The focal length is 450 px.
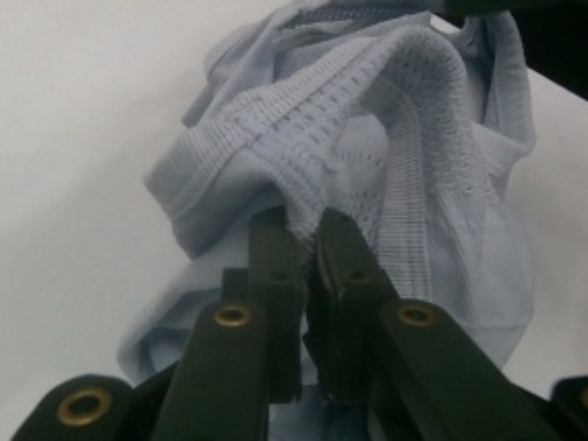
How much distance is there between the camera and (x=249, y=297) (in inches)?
3.12

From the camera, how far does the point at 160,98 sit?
0.949 feet

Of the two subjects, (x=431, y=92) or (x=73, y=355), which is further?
(x=73, y=355)

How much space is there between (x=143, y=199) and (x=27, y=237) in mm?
61

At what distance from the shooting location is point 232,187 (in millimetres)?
100

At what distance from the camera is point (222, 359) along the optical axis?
0.062m

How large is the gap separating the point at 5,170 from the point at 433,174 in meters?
0.214

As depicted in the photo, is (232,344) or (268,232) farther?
(268,232)

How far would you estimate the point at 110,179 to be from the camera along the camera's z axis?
0.242m

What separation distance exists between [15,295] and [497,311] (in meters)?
0.192

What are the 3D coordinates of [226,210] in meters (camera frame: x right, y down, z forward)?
(-0.017, -0.003, 0.110)

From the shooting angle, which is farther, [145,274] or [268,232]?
[145,274]

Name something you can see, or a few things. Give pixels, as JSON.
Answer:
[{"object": "garment", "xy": [353, 125]}]

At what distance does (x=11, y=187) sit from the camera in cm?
22.0

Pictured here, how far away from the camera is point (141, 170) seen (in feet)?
0.825

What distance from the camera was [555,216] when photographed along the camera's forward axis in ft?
1.115

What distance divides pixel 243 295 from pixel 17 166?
8.11 inches

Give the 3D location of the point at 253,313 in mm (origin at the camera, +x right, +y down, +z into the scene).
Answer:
(-7, 15, 72)
